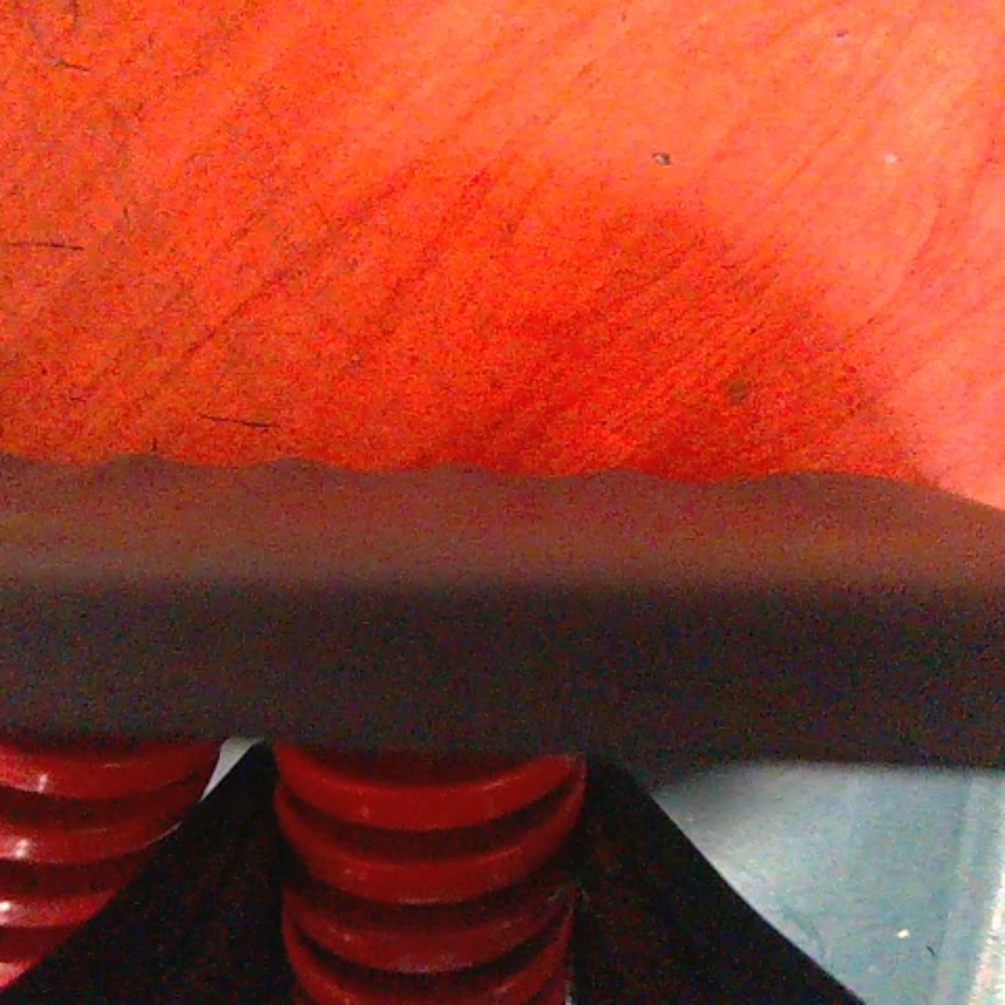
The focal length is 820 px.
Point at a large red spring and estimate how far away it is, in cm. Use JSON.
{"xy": [428, 884], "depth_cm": 6.9}
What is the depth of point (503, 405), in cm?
8.7
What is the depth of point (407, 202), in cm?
8.2
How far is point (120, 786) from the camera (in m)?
0.072
